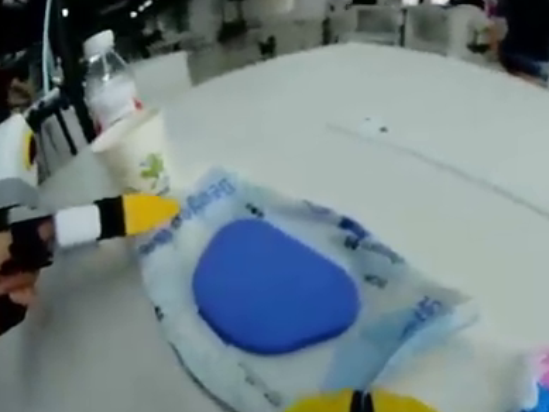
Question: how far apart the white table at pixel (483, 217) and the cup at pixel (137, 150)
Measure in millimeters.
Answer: 272

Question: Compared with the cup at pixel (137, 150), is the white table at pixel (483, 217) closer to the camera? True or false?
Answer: True.

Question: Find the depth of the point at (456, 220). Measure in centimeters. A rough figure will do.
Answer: 19

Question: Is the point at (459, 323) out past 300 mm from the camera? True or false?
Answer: False.

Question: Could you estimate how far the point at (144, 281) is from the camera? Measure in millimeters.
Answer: 188

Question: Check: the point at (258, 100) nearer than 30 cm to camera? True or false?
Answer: False.

